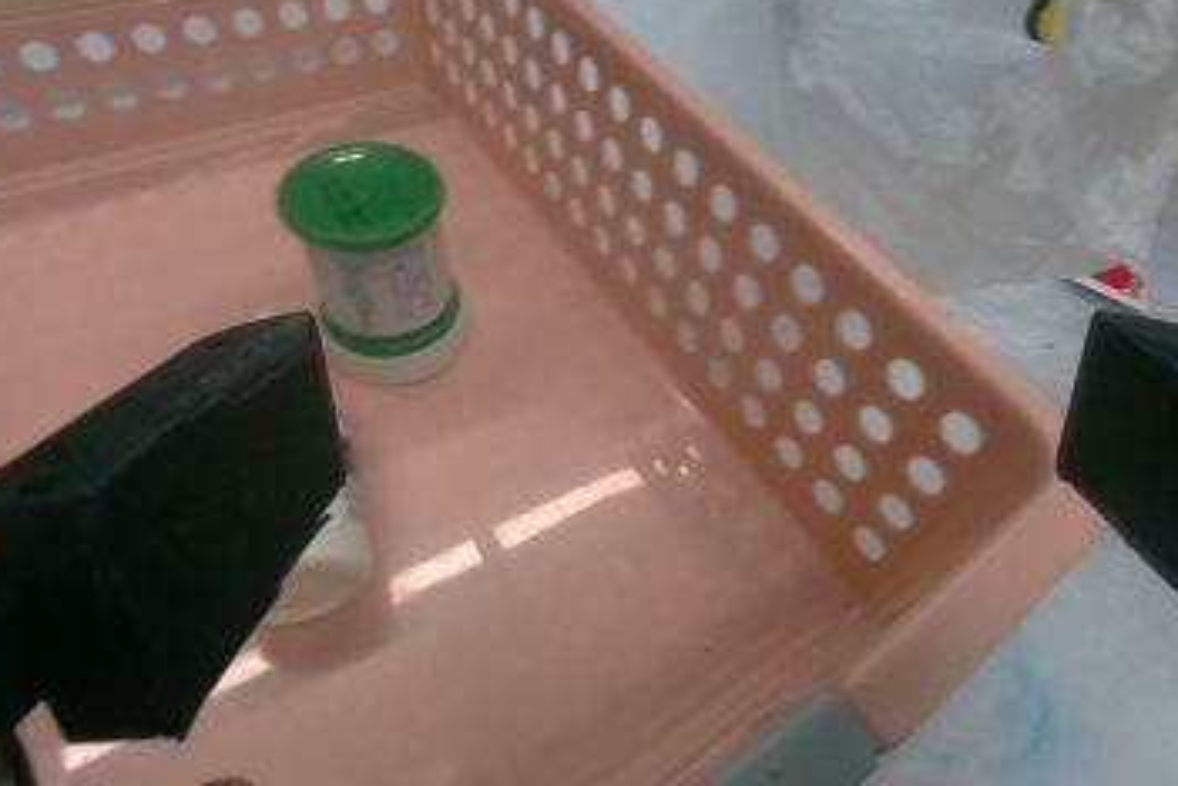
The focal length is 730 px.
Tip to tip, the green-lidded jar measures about 0.063 m.
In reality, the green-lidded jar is 0.031 m wide.
